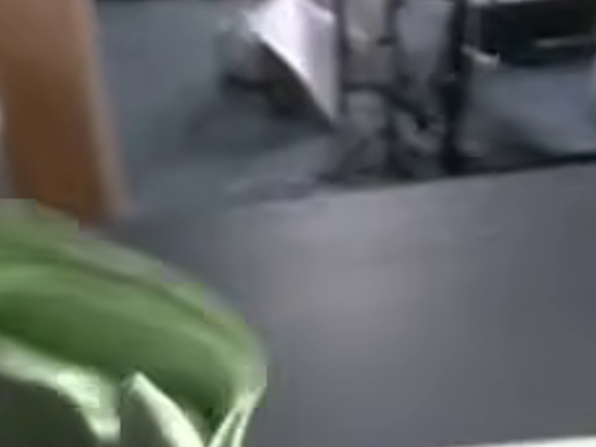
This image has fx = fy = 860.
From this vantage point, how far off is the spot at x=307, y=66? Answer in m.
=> 3.35 m
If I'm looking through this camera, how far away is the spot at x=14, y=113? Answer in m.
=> 1.21 m
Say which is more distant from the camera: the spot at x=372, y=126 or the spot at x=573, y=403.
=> the spot at x=372, y=126
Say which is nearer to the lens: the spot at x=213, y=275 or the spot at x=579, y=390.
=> the spot at x=579, y=390
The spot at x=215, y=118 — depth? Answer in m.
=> 3.56 m
